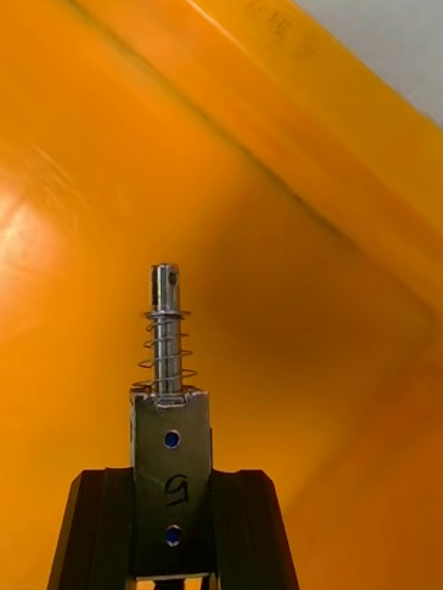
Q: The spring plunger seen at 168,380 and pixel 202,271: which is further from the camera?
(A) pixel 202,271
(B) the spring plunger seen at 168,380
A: A
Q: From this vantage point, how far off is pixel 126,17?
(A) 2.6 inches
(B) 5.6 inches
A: B
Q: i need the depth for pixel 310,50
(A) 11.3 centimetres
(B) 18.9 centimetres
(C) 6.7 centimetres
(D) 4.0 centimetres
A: A
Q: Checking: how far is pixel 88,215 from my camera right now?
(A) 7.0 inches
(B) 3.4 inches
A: A
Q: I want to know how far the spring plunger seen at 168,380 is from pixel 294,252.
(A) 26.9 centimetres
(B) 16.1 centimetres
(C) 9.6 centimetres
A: C
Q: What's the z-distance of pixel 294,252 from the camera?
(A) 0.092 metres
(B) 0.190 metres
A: B
